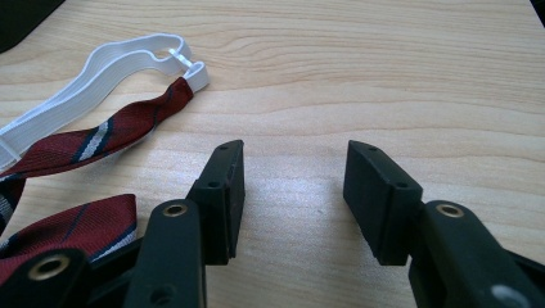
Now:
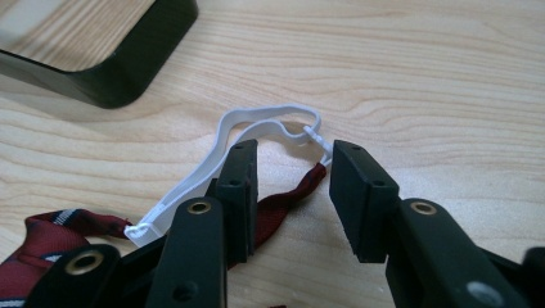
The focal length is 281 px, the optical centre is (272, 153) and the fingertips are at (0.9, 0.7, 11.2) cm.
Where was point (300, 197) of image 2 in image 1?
[166, 111]
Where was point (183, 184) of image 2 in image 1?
[44, 106]
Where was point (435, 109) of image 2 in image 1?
[299, 41]
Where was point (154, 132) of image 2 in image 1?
[26, 75]
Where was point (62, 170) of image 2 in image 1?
out of view
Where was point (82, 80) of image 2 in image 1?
out of view
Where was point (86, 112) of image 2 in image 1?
out of view
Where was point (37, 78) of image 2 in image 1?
out of view
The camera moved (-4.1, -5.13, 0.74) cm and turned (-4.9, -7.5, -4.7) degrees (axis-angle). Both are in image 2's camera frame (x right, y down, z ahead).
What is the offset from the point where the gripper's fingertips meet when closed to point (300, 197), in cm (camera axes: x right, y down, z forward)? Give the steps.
In image 1: (166, 111)
Lens distortion: small
Corrected for the turn = (166, 111) rotated by (4.9, 7.5, 4.7) degrees = (209, 81)
Shift in y = 81 - 197 = -116 px
Pixels from centre = 81 - 153 = -72 px
Depth = (focal length × move down - pixels from centre × move ahead) / shift = (281 × (-5.13) - (-72) × 0.74) / (-116) = (-1441.53 - (-53.28)) / (-116) = -1388.25 / (-116) = 12.0 cm
Right of the camera = (x - centre x) × depth / focal length = (300 - 272) × 12.0 / 281 = 1.2 cm
Down from the camera = (y - centre y) × depth / focal length = (197 - 153) × 12.0 / 281 = 1.9 cm
Offset = (right, down, depth) - fingertips = (1.2, 1.9, 12.0) - (0.9, 0.7, 11.2) = (0.3, 1.2, 0.8) cm
Between the fingers? maybe
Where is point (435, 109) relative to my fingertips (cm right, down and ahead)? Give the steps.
In image 1: (299, 41)
Lens distortion: small
Corrected for the turn = (299, 41) rotated by (4.9, 7.5, 4.7) degrees = (349, 13)
Shift in y = 13 - 109 = -96 px
Pixels from centre = 13 - 153 = -140 px
Depth = (focal length × move down - pixels from centre × move ahead) / shift = (281 × (-5.13) - (-140) × 0.74) / (-96) = (-1441.53 - (-103.6)) / (-96) = -1337.93 / (-96) = 13.9 cm
Right of the camera = (x - centre x) × depth / focal length = (435 - 272) × 13.9 / 281 = 8.1 cm
Down from the camera = (y - centre y) × depth / focal length = (109 - 153) × 13.9 / 281 = -2.2 cm
Offset = (right, down, depth) - fingertips = (8.1, -2.2, 13.9) - (0.9, 0.7, 11.2) = (7.2, -2.9, 2.7) cm
Between the fingers? no
